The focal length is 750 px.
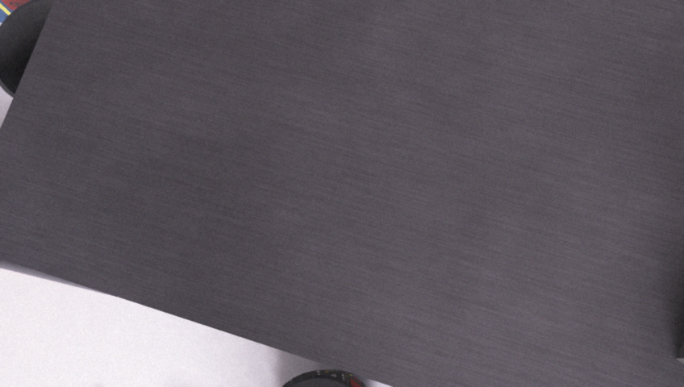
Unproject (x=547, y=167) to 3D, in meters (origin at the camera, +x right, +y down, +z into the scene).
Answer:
(0.090, -0.012, 0.331)

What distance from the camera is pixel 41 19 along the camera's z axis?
2.020 feet

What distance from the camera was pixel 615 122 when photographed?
33.3 centimetres

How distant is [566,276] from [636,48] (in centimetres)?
10.9

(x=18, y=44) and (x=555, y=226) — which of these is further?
(x=18, y=44)

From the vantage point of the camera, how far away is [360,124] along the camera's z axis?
340mm

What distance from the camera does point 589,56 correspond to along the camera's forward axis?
0.341 metres

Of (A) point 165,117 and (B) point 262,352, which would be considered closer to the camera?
(A) point 165,117

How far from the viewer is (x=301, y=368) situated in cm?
62.9

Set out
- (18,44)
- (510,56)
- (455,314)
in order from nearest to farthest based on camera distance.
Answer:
1. (455,314)
2. (510,56)
3. (18,44)

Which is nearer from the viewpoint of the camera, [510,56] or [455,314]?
[455,314]

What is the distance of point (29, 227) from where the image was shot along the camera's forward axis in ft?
1.112

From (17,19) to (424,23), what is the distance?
39.4cm

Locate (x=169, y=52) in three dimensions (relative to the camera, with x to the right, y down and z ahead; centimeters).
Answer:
(-8.1, -6.6, 35.4)

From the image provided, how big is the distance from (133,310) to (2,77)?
21.8cm

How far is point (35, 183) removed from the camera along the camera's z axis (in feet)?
1.126

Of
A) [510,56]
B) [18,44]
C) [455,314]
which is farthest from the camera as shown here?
[18,44]

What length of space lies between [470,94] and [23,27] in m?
0.425

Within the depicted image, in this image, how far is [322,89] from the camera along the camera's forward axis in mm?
345

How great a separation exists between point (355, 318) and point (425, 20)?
0.461ft

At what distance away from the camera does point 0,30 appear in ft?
1.944

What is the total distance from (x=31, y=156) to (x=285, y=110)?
0.119 m

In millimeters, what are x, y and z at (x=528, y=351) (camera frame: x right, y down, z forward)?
(78, 66, 314)
